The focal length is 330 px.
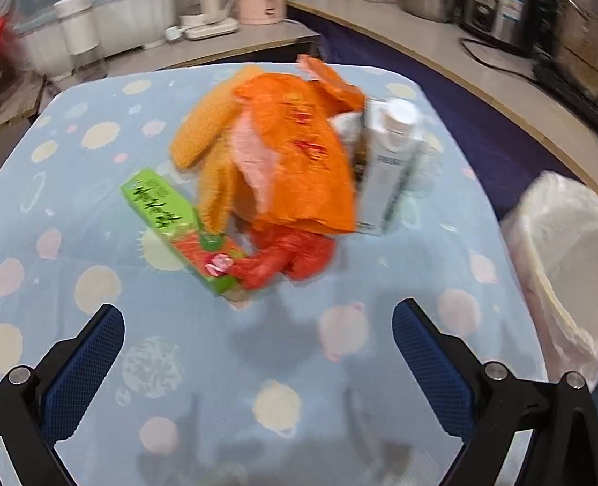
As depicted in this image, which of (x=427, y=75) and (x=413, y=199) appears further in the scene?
(x=427, y=75)

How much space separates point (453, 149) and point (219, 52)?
0.54m

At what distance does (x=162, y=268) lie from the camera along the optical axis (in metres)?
0.27

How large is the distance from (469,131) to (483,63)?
0.499ft

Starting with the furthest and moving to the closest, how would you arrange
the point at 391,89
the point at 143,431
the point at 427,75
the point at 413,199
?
1. the point at 427,75
2. the point at 391,89
3. the point at 413,199
4. the point at 143,431

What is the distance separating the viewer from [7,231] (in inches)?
10.79

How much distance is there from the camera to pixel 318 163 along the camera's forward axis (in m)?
0.24

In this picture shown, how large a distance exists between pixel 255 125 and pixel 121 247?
17.4cm

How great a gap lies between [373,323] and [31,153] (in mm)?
501

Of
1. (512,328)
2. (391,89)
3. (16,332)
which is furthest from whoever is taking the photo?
(391,89)

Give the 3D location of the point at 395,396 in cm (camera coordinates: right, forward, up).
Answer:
(7.6, 22.7, -11.8)

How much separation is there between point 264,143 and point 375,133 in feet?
0.27

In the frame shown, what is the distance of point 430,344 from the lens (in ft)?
0.29

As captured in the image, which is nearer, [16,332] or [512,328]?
[16,332]

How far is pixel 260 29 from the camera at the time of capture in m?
0.72

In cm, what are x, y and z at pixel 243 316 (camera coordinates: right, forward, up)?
(-4.3, 25.7, -6.0)

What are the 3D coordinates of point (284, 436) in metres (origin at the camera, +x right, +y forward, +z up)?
(-0.006, 0.205, -0.138)

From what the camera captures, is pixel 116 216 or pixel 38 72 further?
pixel 38 72

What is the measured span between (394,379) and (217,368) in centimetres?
13.5

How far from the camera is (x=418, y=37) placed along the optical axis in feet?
1.97

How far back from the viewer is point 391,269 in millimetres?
293

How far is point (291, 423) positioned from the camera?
0.21 meters

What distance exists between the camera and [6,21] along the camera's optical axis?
1.504 feet
